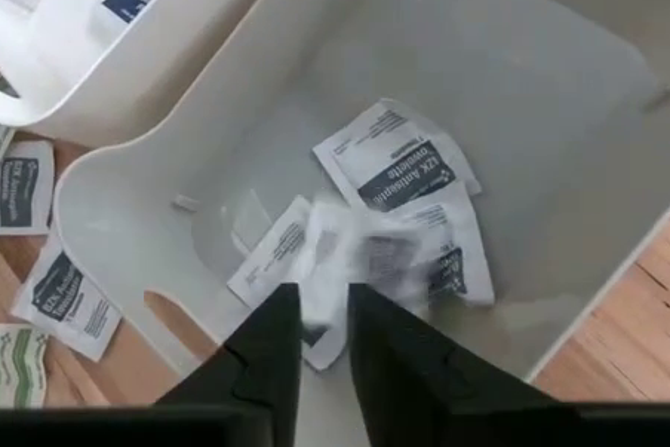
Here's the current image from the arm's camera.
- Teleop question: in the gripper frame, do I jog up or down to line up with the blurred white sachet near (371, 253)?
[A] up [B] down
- B
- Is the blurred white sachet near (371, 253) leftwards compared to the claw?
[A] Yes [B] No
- B
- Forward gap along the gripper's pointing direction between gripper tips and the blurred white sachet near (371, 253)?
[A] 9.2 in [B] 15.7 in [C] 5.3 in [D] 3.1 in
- D
